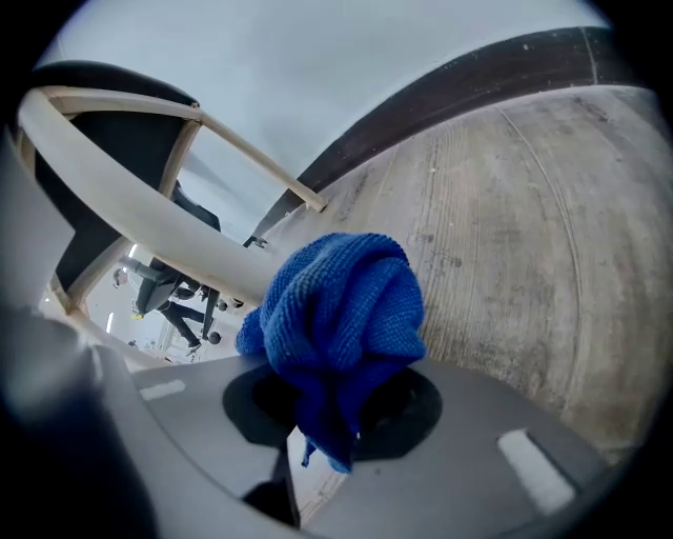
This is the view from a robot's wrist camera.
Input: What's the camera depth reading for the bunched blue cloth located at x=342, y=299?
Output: From where the picture was taken, the bunched blue cloth located at x=342, y=299 is about 7.1 centimeters away.
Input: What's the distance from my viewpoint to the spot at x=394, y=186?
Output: The camera is separated from the spot at x=394, y=186 by 20.6 centimeters.
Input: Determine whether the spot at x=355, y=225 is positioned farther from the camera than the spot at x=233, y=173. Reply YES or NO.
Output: NO
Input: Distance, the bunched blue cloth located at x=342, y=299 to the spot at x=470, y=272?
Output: The segment joining the bunched blue cloth located at x=342, y=299 and the spot at x=470, y=272 has a length of 9.3 centimeters.
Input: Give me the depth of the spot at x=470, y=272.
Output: Seen from the camera, the spot at x=470, y=272 lies at a depth of 9.1 centimeters.
